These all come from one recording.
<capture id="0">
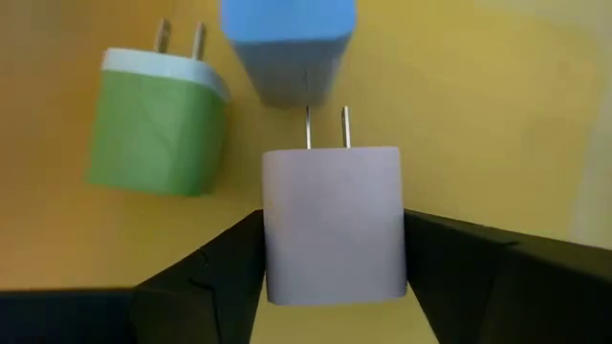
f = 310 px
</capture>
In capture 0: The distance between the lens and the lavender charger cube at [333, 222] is 9 centimeters.
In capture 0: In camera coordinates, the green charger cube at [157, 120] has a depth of 9 centimeters.
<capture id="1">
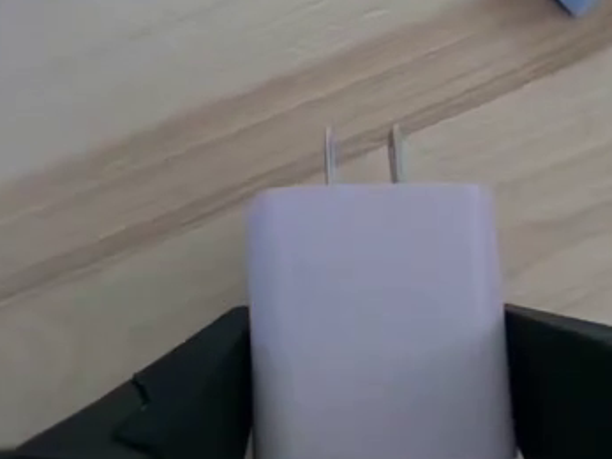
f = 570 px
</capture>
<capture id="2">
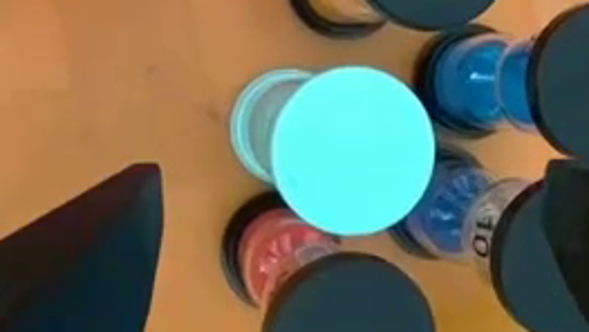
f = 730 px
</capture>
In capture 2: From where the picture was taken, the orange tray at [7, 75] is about 26 centimeters away.
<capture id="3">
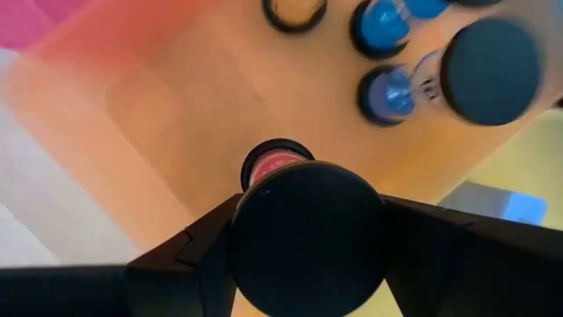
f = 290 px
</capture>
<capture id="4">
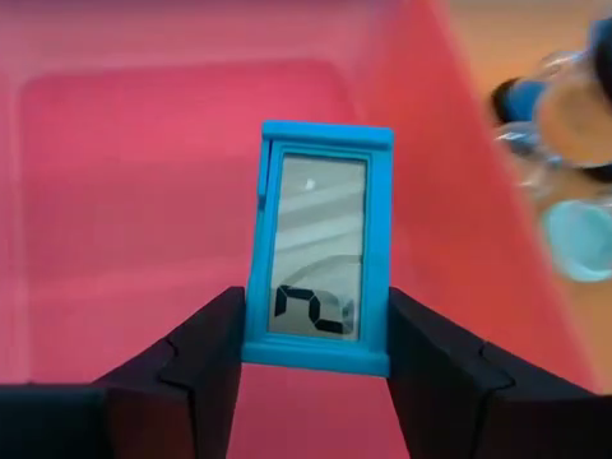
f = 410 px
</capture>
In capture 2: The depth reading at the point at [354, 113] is 19 centimeters.
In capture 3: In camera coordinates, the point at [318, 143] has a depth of 22 centimeters.
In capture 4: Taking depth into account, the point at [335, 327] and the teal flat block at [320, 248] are 2 centimeters apart.
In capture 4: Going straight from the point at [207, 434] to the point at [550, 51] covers 30 centimeters.
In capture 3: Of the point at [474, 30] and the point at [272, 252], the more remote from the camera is the point at [474, 30].
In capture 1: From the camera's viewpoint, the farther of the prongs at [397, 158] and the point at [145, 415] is the prongs at [397, 158].
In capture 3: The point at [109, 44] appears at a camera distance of 16 centimeters.
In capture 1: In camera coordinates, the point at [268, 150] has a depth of 12 centimeters.
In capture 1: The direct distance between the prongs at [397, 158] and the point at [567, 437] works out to 6 centimeters.
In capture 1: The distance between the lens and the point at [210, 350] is 8 centimeters.
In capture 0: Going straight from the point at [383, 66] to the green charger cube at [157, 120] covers 8 centimeters.
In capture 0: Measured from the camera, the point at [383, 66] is 12 centimeters away.
